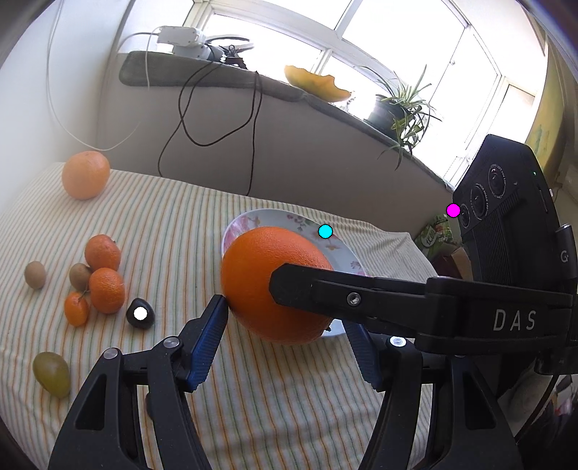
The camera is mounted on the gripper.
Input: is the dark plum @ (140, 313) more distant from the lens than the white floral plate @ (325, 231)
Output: no
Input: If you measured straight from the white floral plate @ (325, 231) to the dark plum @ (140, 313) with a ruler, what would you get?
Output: 24.3 centimetres
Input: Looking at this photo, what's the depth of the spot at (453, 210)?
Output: 76.7 centimetres
